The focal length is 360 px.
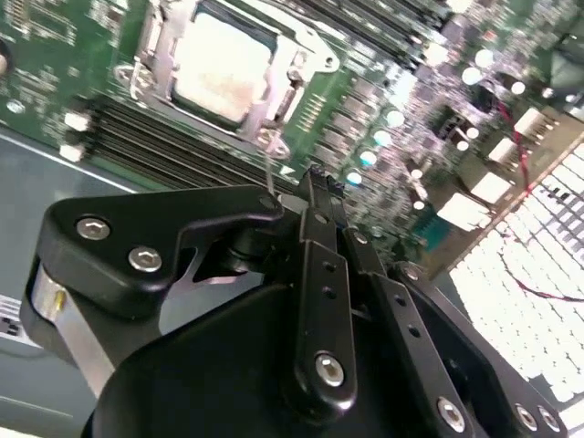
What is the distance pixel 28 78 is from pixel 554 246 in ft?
0.906

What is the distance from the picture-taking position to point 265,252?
0.110 meters

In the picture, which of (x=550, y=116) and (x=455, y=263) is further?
(x=455, y=263)

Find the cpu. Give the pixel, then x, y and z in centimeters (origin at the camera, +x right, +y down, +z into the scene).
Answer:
(224, 68), at (-3.3, -7.5, 18.1)

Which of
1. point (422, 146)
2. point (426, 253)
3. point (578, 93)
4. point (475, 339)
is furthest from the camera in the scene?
point (426, 253)

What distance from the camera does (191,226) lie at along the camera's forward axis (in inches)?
3.43

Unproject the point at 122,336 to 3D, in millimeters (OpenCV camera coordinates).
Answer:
(-31, 22, 67)

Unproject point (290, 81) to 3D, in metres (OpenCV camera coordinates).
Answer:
(0.000, -0.070, 0.187)

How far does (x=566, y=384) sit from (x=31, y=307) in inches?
6.62

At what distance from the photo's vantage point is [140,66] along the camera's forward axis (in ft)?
0.606

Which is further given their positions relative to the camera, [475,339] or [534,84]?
[534,84]

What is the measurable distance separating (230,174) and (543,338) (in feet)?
0.574

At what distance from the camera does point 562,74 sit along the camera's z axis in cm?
17.8

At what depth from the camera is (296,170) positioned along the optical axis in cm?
21.9

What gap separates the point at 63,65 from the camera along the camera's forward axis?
191 mm

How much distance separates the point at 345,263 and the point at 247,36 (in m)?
0.129

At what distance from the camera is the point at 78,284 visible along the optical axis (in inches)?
2.71

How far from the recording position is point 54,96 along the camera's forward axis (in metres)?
0.201
